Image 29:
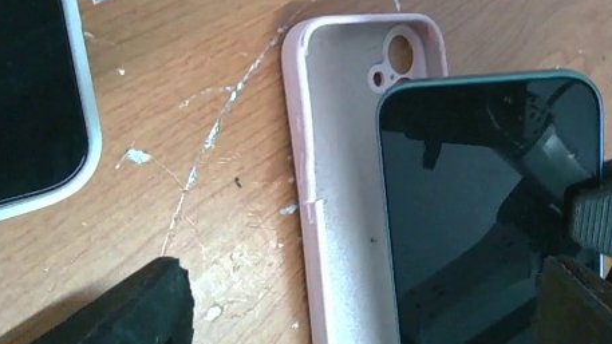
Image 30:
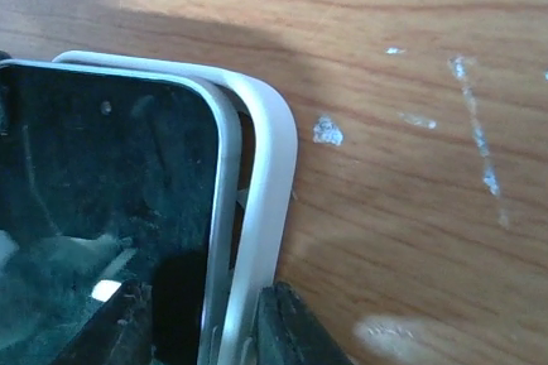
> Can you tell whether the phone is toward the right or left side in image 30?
left
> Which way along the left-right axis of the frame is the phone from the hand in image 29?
right
